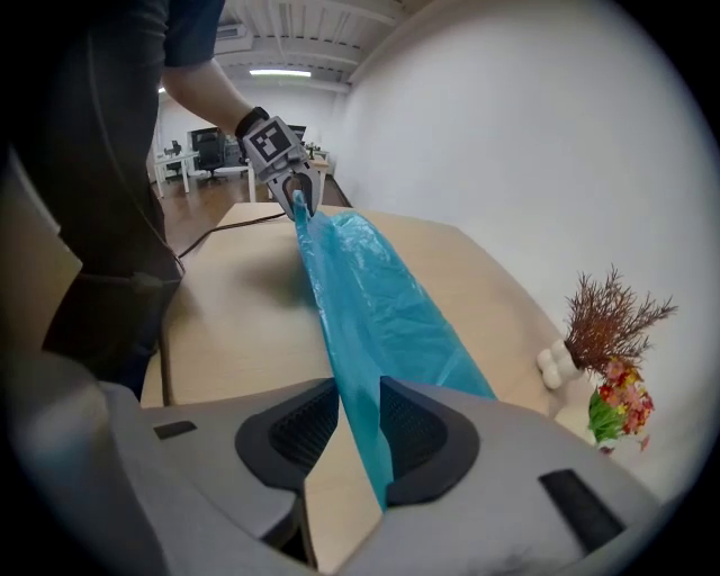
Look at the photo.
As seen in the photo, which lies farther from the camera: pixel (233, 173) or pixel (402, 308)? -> pixel (233, 173)
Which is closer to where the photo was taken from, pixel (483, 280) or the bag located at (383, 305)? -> the bag located at (383, 305)
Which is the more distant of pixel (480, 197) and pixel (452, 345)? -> pixel (480, 197)
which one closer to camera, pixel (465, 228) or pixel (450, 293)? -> pixel (450, 293)
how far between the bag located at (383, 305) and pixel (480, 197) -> about 85.5 cm
